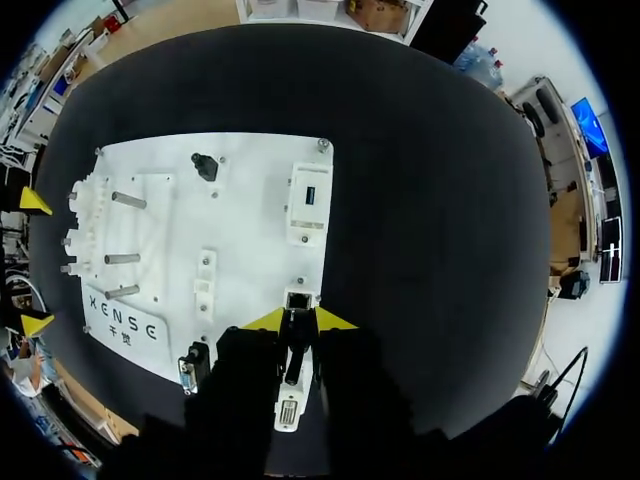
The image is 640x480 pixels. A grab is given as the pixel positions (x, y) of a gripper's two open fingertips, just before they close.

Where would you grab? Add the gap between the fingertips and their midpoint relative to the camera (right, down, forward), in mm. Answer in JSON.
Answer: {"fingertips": [[275, 197], [341, 204]], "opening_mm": 52, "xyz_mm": [0, -26, 161]}

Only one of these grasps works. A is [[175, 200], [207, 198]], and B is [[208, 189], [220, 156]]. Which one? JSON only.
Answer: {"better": "B", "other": "misses"}

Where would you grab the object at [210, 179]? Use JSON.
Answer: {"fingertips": [[195, 173], [229, 171]]}

